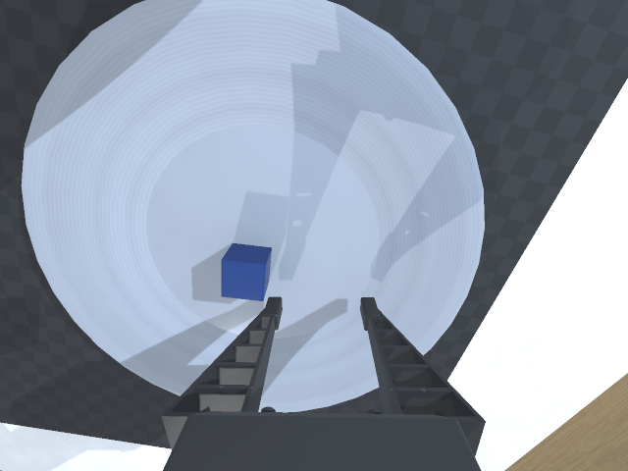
At what distance from the camera does the plate near (257, 166) appear (centimeters)? 15.8 cm.
Find the real distance, not the image one, between the cube near (245, 272) and the plate near (257, 166). Give it in centimeters. 6.0 cm.
Which of the cube near (245, 272) and the spot at pixel (288, 256) is at the front, depth-wise? The cube near (245, 272).
Does the spot at pixel (25, 398) appear closer to the camera than the spot at pixel (24, 78) in this picture? Reply YES or NO. NO.
How far into the scene is the spot at pixel (102, 175), counting from the camera (centimeters)? 15.2 cm.
whats closer to the camera the spot at pixel (334, 310) or the spot at pixel (529, 66) The spot at pixel (529, 66).
Distance of the spot at pixel (414, 207) from camera < 34 cm? Reply YES or NO. YES.
Can you estimate how far the spot at pixel (334, 310) is from the spot at pixel (25, 398) (centimeters)? 27.5 cm.
